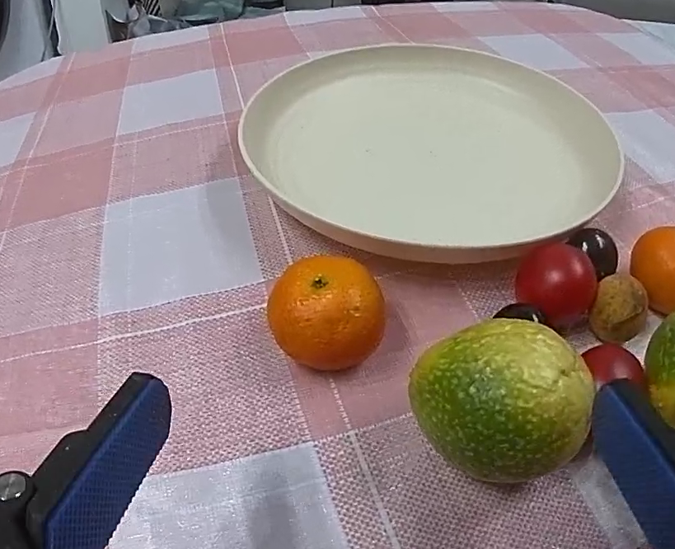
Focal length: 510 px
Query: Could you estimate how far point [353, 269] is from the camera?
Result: 16.6 cm
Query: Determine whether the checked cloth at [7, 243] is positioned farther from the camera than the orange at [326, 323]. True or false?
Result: true
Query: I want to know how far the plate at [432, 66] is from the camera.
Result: 30.6 cm
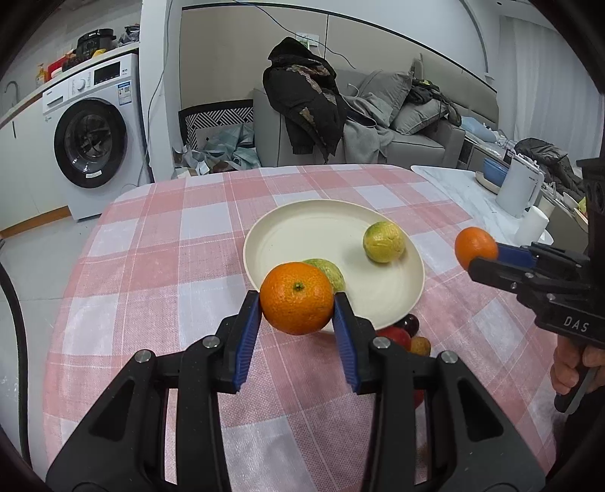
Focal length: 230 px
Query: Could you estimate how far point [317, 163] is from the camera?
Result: 99.3 cm
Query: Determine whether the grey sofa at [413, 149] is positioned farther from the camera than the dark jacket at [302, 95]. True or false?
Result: true
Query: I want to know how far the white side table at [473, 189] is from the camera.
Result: 73.2 cm
